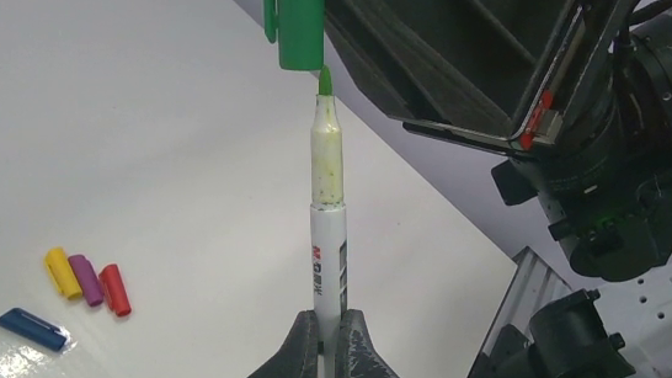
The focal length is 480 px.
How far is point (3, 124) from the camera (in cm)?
40.3
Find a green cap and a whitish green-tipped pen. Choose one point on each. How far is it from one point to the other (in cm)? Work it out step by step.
Green cap: pixel (294, 5), depth ≈ 10.8 cm
Whitish green-tipped pen: pixel (326, 211), depth ≈ 12.7 cm
Difference across the image ≈ 4.6 cm
Depth difference = 12.7 - 10.8 = 1.9 cm
Total distance = sqrt(difference across the image^2 + depth difference^2) = sqrt(4.6^2 + 1.9^2) = 5.0 cm
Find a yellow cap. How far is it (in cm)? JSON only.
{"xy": [56, 260], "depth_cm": 34.8}
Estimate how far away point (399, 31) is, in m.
0.119
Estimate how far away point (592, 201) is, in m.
0.260
